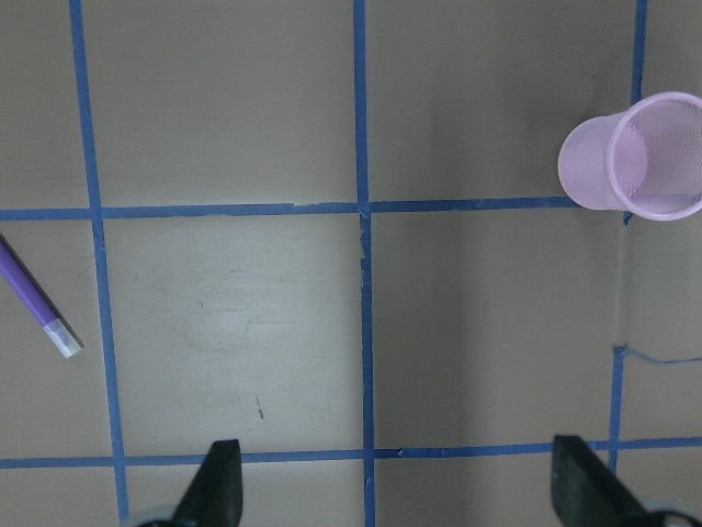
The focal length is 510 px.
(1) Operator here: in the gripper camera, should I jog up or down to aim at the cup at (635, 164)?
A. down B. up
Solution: B
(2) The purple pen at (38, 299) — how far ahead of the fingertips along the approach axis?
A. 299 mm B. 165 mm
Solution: A
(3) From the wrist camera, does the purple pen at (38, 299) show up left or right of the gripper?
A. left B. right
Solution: A
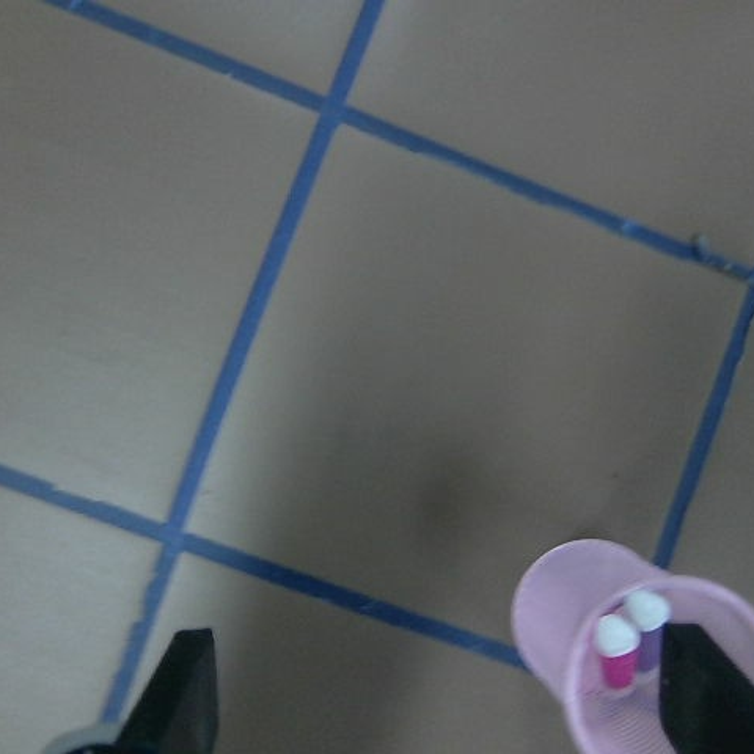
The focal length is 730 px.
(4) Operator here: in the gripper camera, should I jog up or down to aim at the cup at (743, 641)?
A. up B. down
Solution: B
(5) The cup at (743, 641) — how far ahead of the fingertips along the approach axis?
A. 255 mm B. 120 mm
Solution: B
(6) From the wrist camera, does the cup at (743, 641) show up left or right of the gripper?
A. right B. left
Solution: A
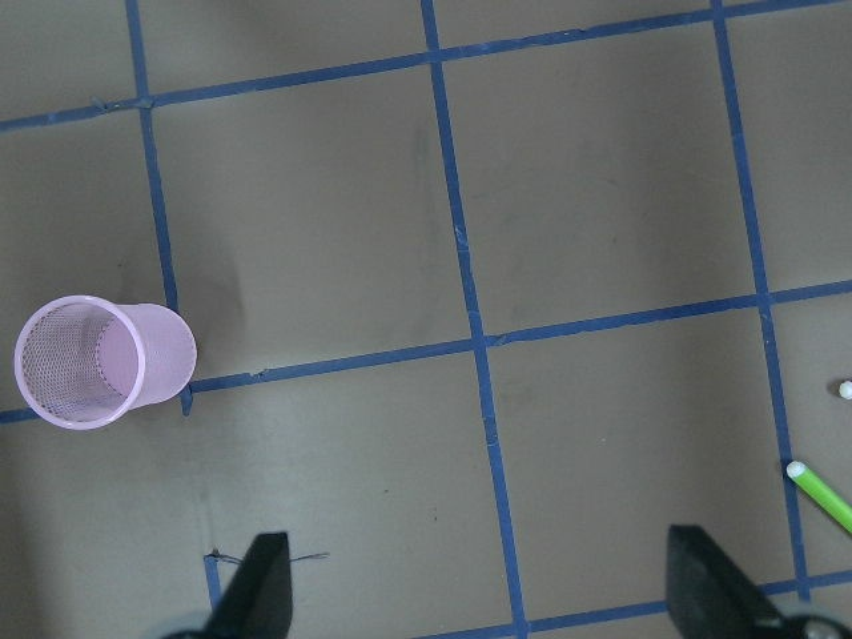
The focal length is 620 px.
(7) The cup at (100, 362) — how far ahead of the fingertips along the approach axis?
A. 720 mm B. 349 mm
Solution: B
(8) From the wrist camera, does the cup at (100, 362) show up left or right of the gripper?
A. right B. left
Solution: B
